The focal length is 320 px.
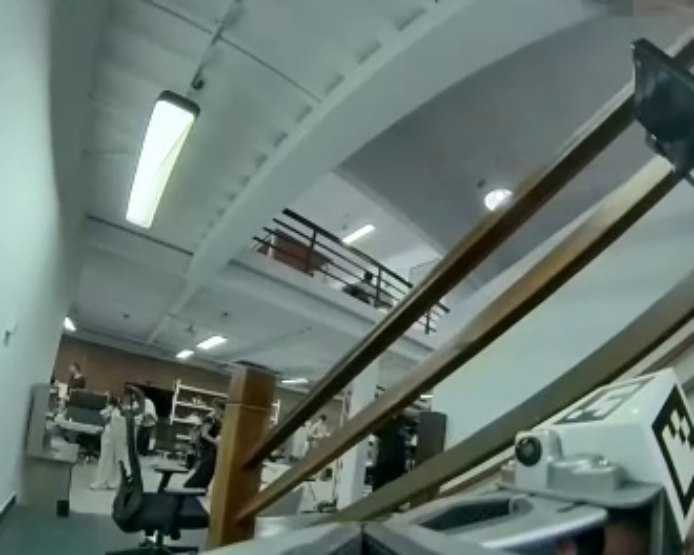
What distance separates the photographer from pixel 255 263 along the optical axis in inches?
133.11

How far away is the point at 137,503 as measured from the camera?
1223 mm

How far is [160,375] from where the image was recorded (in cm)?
536.6

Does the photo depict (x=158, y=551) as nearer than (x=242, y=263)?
Yes

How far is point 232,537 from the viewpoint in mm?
916

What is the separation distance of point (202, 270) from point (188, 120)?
74.92 inches

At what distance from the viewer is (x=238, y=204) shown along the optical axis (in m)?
2.186

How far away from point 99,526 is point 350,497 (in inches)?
111.30

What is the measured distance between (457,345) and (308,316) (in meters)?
3.172

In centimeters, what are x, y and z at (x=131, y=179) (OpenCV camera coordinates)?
(-156.9, -80.1, 219.5)

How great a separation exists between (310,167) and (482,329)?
1.426 m

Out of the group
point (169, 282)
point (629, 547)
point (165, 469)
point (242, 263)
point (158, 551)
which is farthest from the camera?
point (169, 282)

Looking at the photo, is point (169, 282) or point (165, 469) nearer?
point (165, 469)

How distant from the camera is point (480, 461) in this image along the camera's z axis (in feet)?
1.600

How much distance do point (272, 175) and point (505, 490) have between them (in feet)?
6.256

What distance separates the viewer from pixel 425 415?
199.4cm

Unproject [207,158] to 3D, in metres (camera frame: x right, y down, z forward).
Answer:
(-0.882, -0.794, 2.022)

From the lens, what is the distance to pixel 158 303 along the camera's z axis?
4.350 metres

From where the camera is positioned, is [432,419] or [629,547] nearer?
[629,547]

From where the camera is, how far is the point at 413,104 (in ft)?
4.386

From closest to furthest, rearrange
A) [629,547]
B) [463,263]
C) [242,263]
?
[629,547] < [463,263] < [242,263]

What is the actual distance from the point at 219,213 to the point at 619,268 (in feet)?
9.322

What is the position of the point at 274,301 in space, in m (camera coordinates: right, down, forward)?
(-0.791, 0.246, 3.465)
